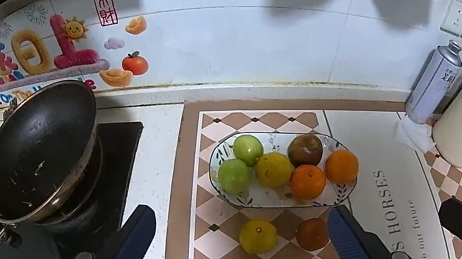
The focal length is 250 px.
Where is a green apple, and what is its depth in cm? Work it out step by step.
Position in the image: (233, 171)
Opposite edges: (234, 158), (234, 193)
Apparent span = 193 − 158 = 35 px
Physical span ≈ 5.8 cm
Distance = focal length × physical span / apparent span = 250 × 5.8 / 35 = 41.4 cm
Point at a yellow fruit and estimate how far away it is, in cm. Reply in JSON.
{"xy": [257, 236], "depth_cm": 33.6}
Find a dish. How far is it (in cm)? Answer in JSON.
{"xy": [257, 196], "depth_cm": 42.3}
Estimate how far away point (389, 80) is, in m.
0.54
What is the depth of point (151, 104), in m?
0.57
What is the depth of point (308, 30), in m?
0.44
